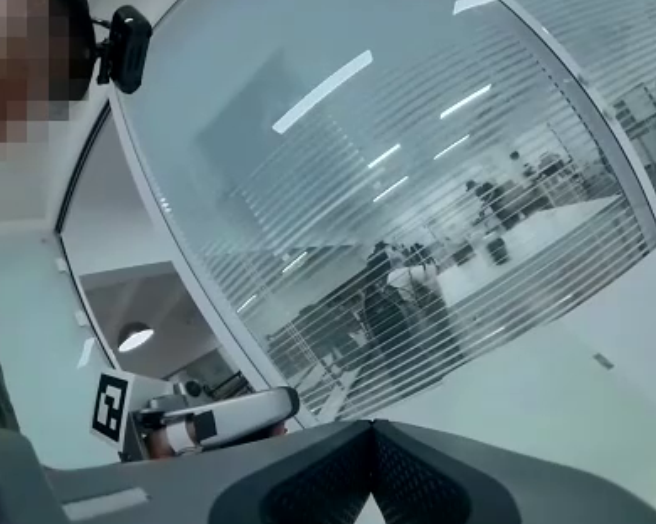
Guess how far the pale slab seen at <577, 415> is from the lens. 16.3 cm.
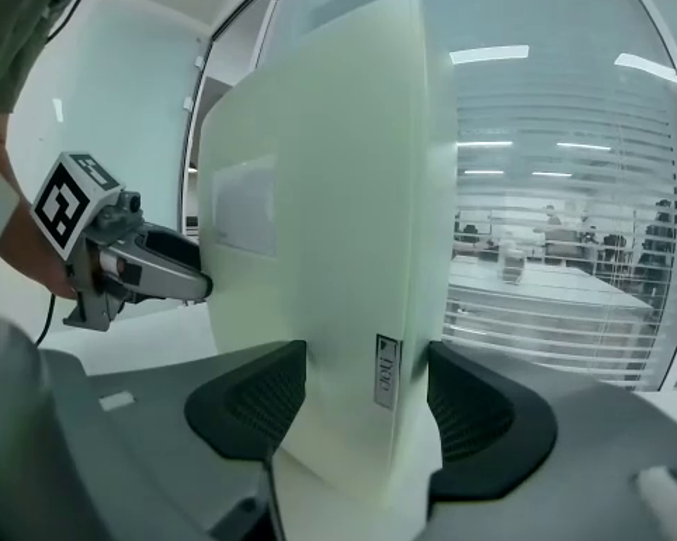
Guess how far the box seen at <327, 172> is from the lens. 8.4 cm.
